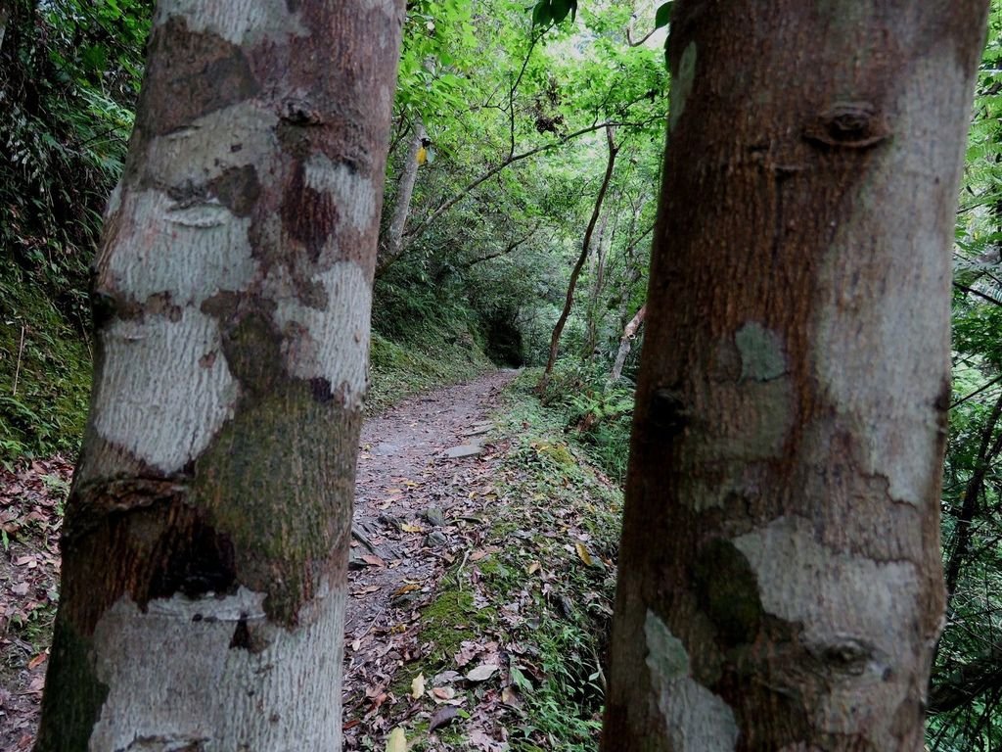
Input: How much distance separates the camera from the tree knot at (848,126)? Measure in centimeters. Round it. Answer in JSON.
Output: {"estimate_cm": 39}
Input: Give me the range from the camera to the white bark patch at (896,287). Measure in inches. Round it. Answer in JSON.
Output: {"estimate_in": 15}
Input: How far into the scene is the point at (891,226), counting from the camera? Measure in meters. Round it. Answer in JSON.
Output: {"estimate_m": 0.39}
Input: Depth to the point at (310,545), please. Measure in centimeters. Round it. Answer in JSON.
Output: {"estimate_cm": 50}
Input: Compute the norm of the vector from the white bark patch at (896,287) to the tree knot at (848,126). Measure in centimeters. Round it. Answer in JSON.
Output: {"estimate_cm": 10}
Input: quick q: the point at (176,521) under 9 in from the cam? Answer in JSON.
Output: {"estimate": false}
